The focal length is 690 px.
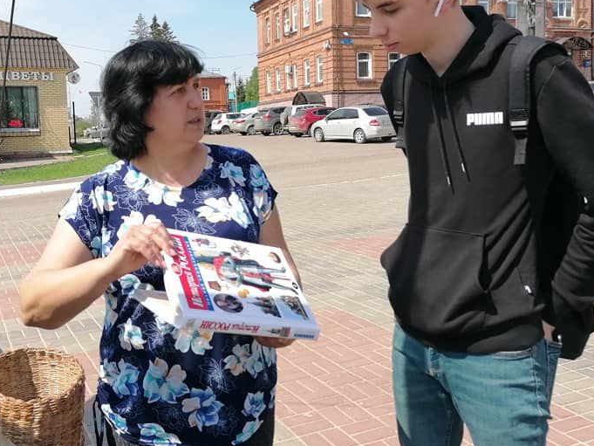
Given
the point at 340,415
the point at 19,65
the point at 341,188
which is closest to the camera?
the point at 340,415

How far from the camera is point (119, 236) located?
1.80 metres

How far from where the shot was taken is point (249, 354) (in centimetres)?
190

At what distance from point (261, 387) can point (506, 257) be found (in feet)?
2.42

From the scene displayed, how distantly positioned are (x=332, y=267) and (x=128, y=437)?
6.04 m

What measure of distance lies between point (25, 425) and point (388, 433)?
1992 mm

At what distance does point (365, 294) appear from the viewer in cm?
665

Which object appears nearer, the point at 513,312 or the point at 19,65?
the point at 513,312

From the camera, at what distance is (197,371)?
6.00 feet

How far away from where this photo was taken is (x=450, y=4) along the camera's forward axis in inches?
68.7

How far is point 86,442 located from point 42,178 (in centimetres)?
1791

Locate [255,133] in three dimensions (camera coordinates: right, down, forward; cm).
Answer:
(-235, -499, 3851)

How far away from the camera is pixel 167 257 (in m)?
1.58

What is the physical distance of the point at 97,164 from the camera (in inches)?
919

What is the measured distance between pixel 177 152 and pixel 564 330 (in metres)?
1.12

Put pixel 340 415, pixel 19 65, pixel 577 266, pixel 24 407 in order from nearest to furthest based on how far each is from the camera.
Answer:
pixel 577 266 < pixel 24 407 < pixel 340 415 < pixel 19 65

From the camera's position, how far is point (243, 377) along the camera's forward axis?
1.88 metres

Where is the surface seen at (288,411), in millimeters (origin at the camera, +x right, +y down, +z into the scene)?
(-55, 1128, 4220)

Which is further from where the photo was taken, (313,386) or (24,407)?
(313,386)

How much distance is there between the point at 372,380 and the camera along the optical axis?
4.61 m

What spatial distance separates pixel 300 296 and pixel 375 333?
3866 mm

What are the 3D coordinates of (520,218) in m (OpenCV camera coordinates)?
(0.55, -0.01, 1.72)

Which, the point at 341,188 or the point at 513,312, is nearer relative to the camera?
the point at 513,312
